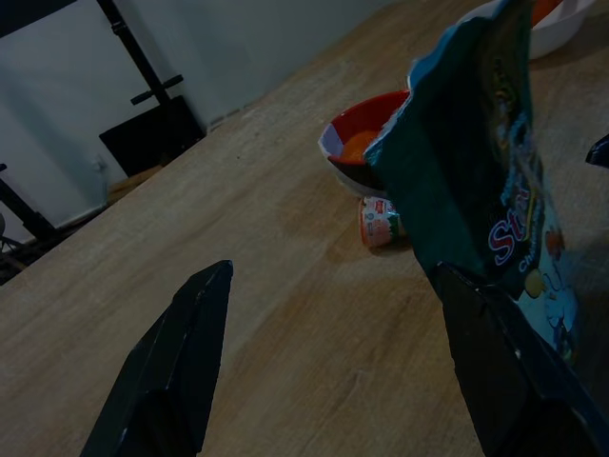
* **sensor-to-surface at (459, 97) distance (cm):** 11.5
* **estimated depth of the surface at (422, 216) (cm):** 11.1
* **shallower of the surface at (493, 345) and the surface at (105, 246):** surface at (493, 345)
* **deeper of the surface at (368, 227) and the surface at (182, 407):** surface at (368, 227)
* **3D dist the surface at (493, 345) to the surface at (459, 97) (cm):** 7.5
* **the surface at (532, 256) observed depth (cm):** 15.1
